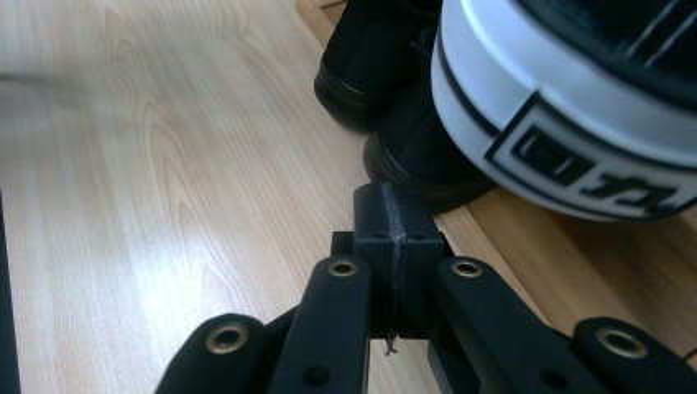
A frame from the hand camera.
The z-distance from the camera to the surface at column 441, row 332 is 7.8 cm.
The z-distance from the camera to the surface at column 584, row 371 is 4.9 cm.
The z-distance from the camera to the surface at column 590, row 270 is 26.4 cm.
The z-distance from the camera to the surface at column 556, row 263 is 26.6 cm.
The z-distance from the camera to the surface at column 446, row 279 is 7.2 cm.
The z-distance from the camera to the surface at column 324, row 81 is 28.8 cm.
